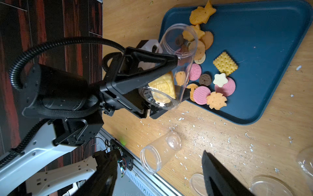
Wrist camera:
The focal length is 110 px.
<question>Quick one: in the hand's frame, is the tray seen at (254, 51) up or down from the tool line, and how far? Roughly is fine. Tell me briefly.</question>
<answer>3 in up relative to the gripper axis.</answer>
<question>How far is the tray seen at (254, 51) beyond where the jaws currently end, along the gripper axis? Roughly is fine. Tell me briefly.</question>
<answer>Looks like 7 in.</answer>
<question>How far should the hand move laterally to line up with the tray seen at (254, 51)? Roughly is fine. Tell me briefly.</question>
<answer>Best guess: 7 in right.</answer>
